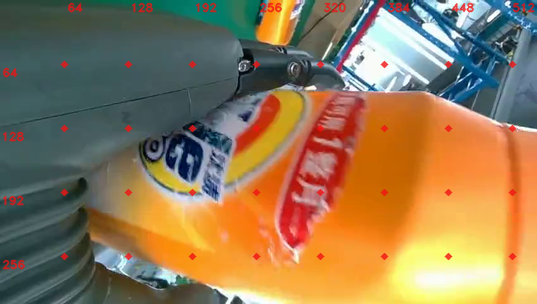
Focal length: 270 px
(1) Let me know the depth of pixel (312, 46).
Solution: It's 0.896 metres away.
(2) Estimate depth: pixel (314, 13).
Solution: I'd say 0.853 metres.
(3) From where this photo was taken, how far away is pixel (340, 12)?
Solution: Somewhere near 0.855 metres.
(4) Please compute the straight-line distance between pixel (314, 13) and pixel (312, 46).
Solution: Just about 0.098 metres.
